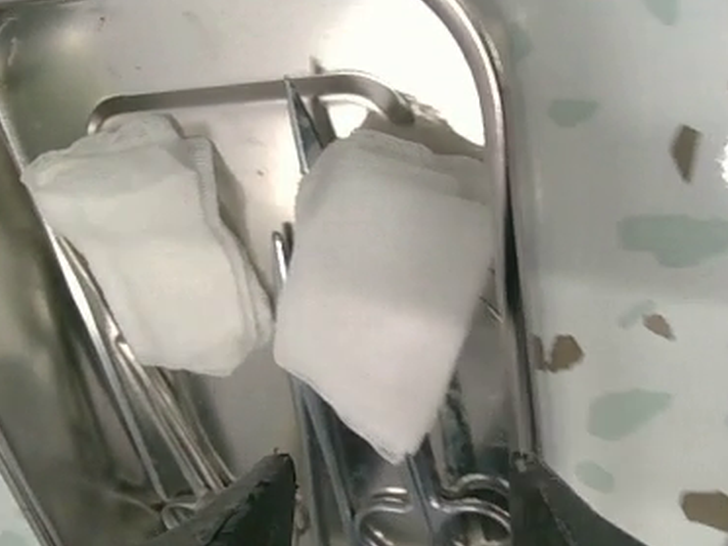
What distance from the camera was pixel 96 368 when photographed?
25.6 centimetres

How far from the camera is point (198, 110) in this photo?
0.200m

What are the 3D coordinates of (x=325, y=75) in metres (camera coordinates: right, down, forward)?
(-0.008, -0.046, 0.184)

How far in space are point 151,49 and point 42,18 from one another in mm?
31

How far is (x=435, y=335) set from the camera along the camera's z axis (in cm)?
16.2

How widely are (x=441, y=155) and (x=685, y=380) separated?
84 millimetres

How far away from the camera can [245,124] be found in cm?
19.7

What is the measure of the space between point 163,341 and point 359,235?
8.2cm

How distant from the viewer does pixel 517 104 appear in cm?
17.1

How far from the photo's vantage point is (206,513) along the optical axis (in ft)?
0.365

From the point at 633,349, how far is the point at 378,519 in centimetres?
10.6

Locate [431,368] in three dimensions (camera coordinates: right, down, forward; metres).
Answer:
(0.015, 0.021, 0.165)

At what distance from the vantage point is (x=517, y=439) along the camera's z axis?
0.695 ft

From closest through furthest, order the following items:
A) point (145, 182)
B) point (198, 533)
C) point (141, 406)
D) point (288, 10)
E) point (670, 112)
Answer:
1. point (198, 533)
2. point (670, 112)
3. point (288, 10)
4. point (145, 182)
5. point (141, 406)

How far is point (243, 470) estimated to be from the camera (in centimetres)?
25.5

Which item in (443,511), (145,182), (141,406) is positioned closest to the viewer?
(145,182)

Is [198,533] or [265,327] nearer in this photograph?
[198,533]

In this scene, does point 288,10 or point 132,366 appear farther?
point 132,366

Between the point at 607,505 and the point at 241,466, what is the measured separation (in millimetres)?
119

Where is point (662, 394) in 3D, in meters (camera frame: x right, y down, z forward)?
(0.078, 0.031, 0.190)

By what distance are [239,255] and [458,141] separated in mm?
66

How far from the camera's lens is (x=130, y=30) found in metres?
0.197

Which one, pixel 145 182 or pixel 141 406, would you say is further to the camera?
pixel 141 406
